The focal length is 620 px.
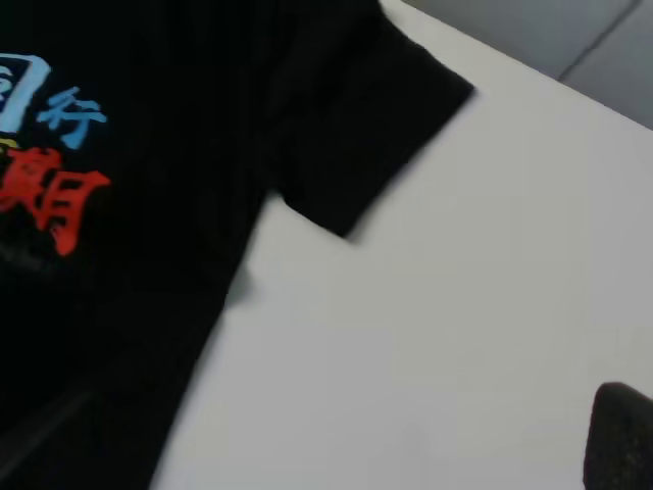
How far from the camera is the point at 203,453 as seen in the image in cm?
41.6

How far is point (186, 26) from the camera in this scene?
47.8 centimetres

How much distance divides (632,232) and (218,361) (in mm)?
349

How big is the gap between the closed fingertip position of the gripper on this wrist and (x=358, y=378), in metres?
0.333

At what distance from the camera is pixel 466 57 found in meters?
0.530

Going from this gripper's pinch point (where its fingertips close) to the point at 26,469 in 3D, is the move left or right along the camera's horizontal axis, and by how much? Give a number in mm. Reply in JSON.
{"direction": "left", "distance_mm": 49}

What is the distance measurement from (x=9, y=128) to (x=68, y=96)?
4.6 centimetres

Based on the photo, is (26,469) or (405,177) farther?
(405,177)

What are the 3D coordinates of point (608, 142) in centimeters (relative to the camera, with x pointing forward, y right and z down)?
(53.6, 23.9, -8.8)

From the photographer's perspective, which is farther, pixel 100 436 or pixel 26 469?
pixel 100 436

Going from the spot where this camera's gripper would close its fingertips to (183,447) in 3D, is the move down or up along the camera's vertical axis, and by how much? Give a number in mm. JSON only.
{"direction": "down", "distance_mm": 104}

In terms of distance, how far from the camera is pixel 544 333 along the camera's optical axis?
1.579 feet

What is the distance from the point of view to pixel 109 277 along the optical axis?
0.425 m

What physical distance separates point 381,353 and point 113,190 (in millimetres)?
223

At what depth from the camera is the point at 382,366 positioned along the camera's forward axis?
1.479 feet

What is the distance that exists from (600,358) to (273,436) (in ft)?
0.847

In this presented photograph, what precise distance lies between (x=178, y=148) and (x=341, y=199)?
0.413 feet

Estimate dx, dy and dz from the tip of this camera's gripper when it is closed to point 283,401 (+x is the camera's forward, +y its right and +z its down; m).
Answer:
(0.312, -0.034, 0.078)

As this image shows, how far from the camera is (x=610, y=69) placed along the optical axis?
57.4 cm

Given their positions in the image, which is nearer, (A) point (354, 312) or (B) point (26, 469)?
(B) point (26, 469)

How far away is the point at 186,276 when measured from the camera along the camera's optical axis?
0.435 m

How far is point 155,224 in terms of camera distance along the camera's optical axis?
438mm

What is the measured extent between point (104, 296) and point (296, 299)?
0.130 metres

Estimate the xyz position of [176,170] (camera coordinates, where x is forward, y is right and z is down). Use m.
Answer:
(0.450, -0.110, -0.054)

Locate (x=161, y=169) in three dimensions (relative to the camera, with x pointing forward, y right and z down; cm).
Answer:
(44.8, -12.0, -5.5)
